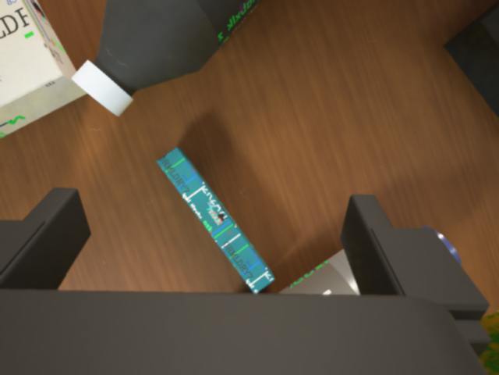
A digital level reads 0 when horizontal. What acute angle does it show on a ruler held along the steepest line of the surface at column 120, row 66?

35 degrees.

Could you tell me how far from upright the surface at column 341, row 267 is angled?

21 degrees.

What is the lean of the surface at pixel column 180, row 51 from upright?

29 degrees.

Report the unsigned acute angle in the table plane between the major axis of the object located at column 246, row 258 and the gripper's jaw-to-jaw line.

52 degrees.

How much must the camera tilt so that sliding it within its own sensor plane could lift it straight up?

86 degrees.

